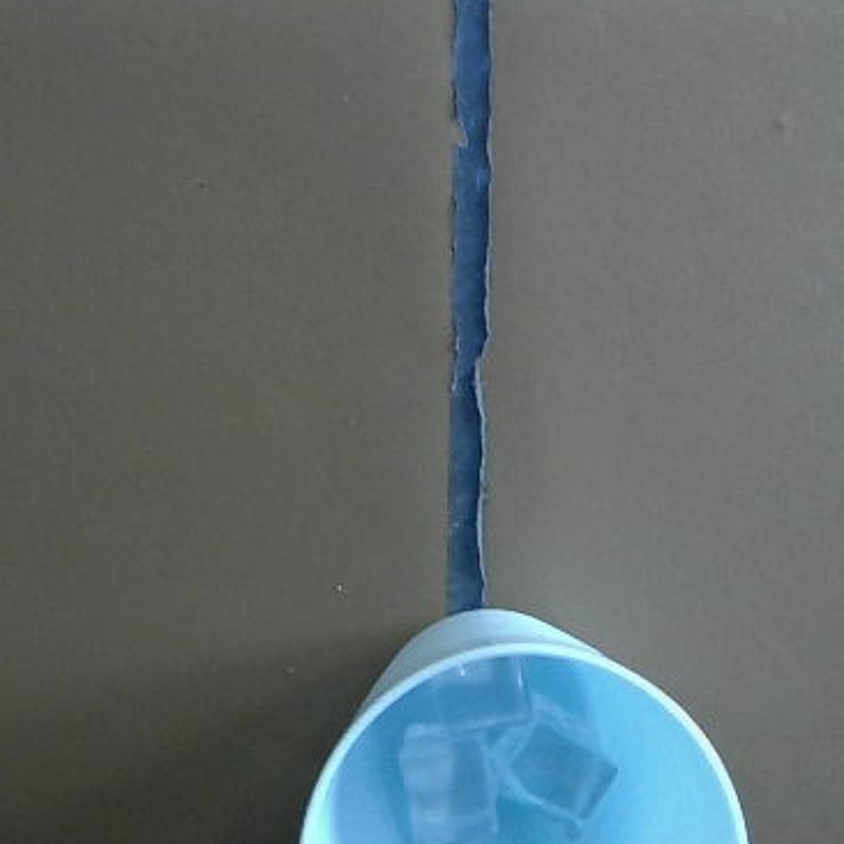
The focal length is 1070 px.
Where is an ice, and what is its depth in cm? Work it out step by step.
Position in the image: (450, 782)
Edges: (440, 725), (458, 843)
Size in the image = sqrt((458 - 440)**2 + (843 - 725)**2) = 119 px
Actual size ~ 2.8 cm
Depth = focal length * actual size / size in the image = 1070 * 2.8 / 119 = 25.2 cm
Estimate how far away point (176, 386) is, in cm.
26.8
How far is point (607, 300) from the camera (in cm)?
27.0
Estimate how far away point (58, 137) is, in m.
0.271
